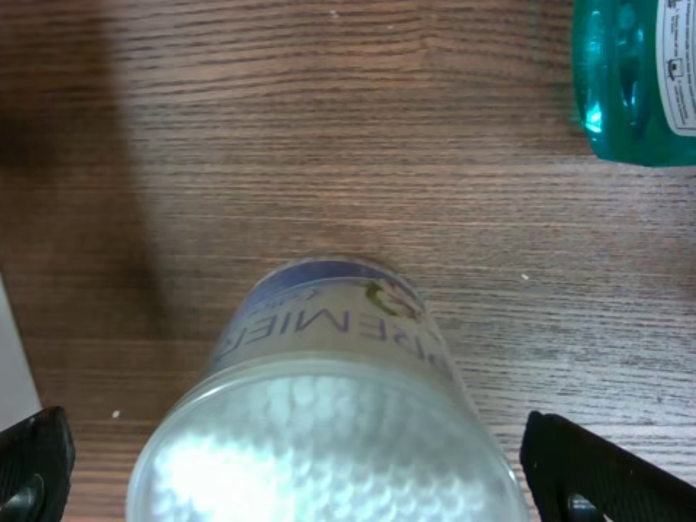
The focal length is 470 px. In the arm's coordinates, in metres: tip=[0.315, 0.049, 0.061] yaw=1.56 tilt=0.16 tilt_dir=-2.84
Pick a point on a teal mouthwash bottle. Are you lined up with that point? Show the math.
Teal mouthwash bottle: at (676, 57)
Spot straight below the gripper: (307, 432)
Offset right in the image ≈ 0.073 m
Offset up in the image ≈ 0.074 m
Image right, in the arm's axes = (cos(yaw), sin(yaw)) = (cos(1.56), sin(1.56)) = (0.011, 1.000)
Image up, in the arm's axes = (-sin(yaw), cos(yaw)) = (-1.000, 0.011)
Move = offset right * image right + offset up * image up = 0.073 * (0.011, 1.000) + 0.074 * (-1.000, 0.011) = (-0.073, 0.074) m
New position = tip + move = (0.315, 0.049) + (-0.073, 0.074) = (0.242, 0.123) m
Length of the move = sqrt((-0.073)^2 + 0.074^2) = 0.104 m
Lined up (within 0.02 m)? 0.104 >= 0.02, so no
